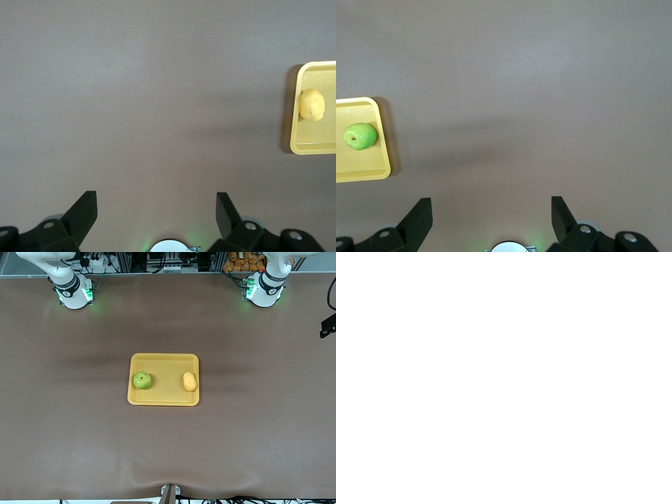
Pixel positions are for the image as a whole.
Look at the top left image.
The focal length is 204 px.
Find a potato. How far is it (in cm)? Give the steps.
Pixel: (312, 104)
Edge pixels: (311, 121), (313, 89)
Apparent span = √((313 − 311)² + (121 − 89)²) = 32 px
Real span ≈ 8.9 cm
Distance from the camera = focal length × real span ÷ apparent span = 204 × 8.9 ÷ 32 = 56.7 cm
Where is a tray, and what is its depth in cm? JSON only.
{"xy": [315, 147], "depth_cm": 60.3}
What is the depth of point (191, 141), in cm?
60.8
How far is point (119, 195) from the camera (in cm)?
65.0
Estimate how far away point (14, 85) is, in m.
0.58
